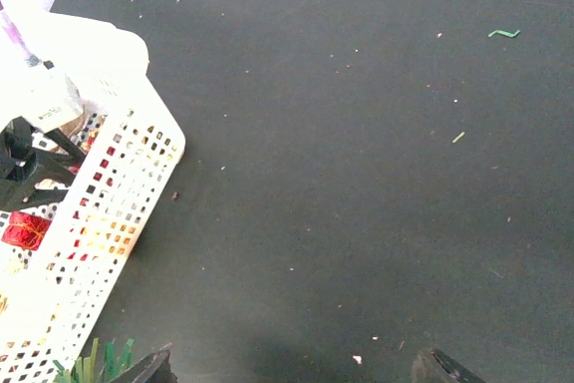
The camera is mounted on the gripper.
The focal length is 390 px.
Prompt: Want the white basket near (59, 295) closer to the image centre? Push it from which side, left or right?
Response: Left

Prompt: Which side of the red foil gift would you tap to send it toward the middle of the picture, left or right?
Response: Left

Prompt: Which direction, left or right, do you sweep the red foil gift to get it closer to the gripper, as the camera sees it?
Response: Right

Prompt: Would the white basket near (59, 295) have to move leftward in the picture to reach its centre?
Response: No

